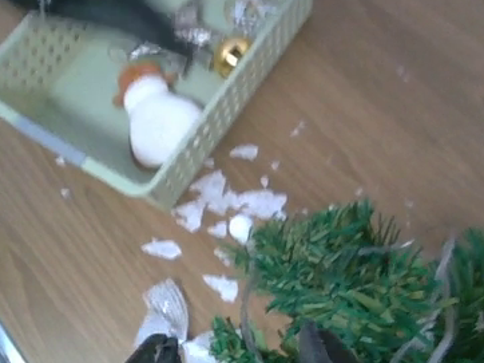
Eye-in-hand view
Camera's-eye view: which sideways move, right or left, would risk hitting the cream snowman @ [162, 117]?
left

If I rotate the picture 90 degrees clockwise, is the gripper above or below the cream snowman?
below

